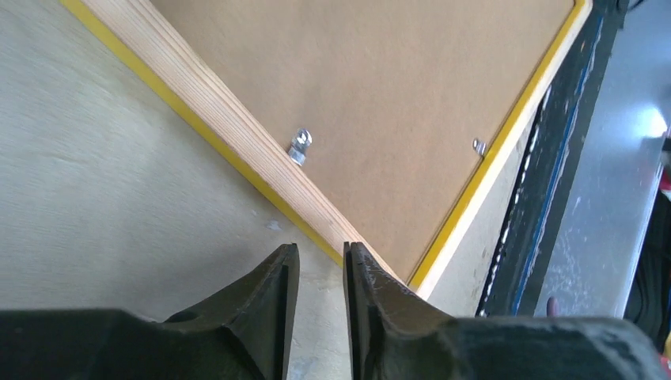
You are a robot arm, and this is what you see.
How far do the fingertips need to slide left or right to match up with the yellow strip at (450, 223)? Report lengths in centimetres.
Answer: Something like 8.2 centimetres to the right.
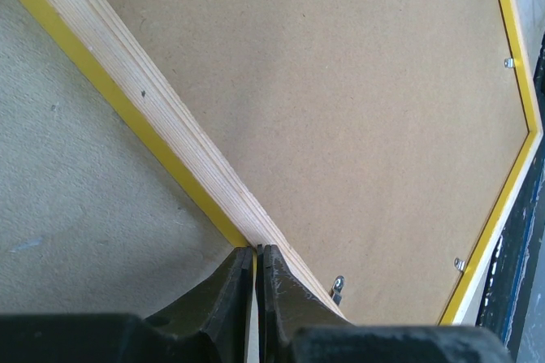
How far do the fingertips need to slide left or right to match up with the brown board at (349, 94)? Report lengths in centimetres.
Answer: Something like 4.9 centimetres to the right.
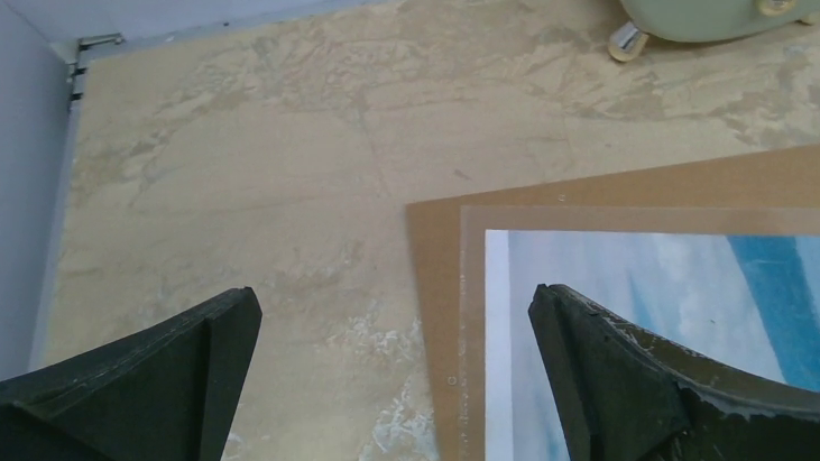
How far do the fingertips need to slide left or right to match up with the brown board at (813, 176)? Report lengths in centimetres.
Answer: Something like 26.3 centimetres to the right.
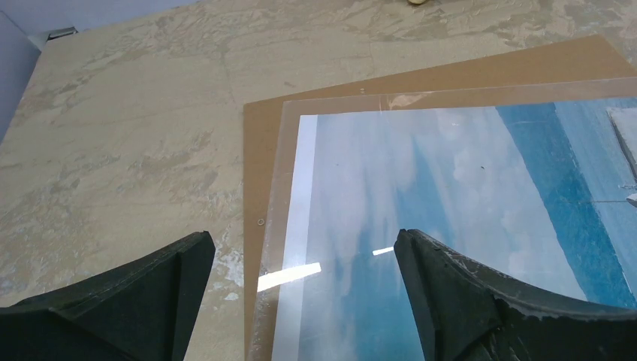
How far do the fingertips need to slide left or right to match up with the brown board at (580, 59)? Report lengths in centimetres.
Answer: Something like 21.1 centimetres to the right.
